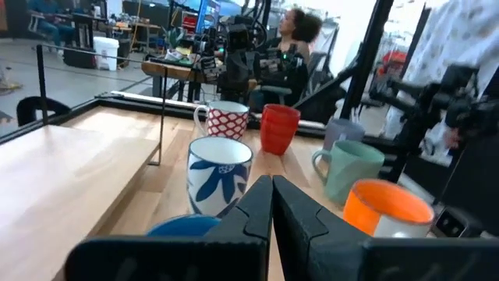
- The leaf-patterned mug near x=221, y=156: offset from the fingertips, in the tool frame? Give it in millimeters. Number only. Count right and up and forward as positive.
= [-52, -80, 222]
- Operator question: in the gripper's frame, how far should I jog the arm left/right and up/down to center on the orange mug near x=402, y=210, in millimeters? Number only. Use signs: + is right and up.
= [177, -129]
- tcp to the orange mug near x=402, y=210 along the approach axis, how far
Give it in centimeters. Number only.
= 16.8
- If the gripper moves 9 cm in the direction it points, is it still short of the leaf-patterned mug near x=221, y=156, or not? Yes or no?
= Yes
